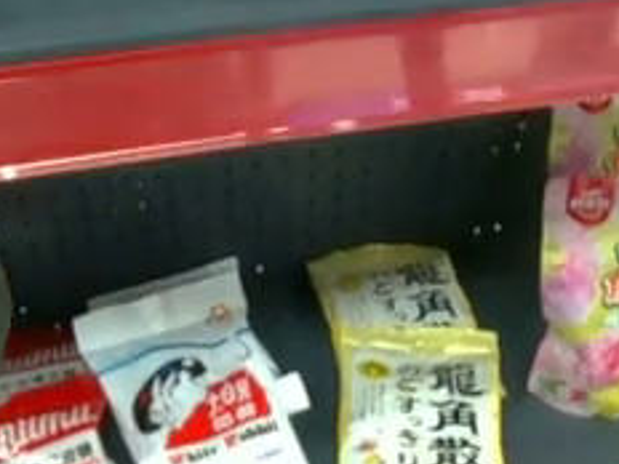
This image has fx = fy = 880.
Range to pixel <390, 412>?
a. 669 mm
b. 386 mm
a
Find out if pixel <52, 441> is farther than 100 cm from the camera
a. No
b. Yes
a
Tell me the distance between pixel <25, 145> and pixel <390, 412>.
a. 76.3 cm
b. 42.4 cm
b
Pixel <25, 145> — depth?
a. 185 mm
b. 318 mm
b
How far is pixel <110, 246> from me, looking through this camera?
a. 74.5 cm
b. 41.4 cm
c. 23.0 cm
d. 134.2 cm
a
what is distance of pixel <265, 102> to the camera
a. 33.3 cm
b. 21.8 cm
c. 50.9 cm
a
